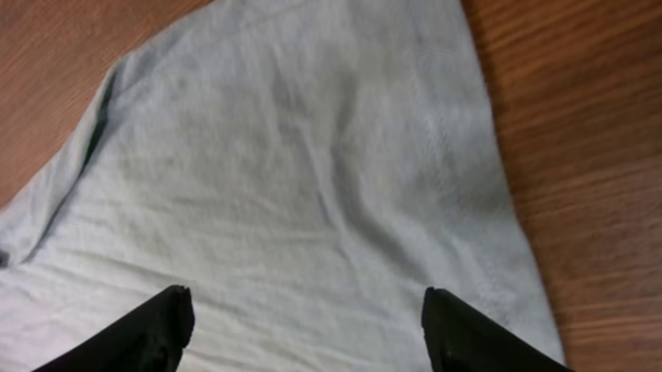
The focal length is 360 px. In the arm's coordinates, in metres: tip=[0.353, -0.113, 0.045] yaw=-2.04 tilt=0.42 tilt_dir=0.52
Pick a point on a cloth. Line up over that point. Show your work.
Cloth: at (272, 176)
Going straight down, the gripper lands at: (355, 232)
Error right in the picture ~ -0.038 m
Error up in the picture ~ 0.020 m
Picture right, in the arm's axes = (cos(yaw), sin(yaw)) = (cos(-2.04), sin(-2.04)) = (-0.452, -0.892)
Picture up, in the arm's axes = (-sin(yaw), cos(yaw)) = (0.892, -0.452)
Move = error right * picture right + error up * picture up = -0.038 * (-0.452, -0.892) + 0.020 * (0.892, -0.452) = (0.035, 0.025) m
New position = tip + move = (0.353, -0.113) + (0.035, 0.025) = (0.388, -0.088) m
Length of the move = sqrt(0.035**2 + 0.025**2) = 0.043 m
Lined up before moving (within 0.02 m)? 0.043 >= 0.02, so no
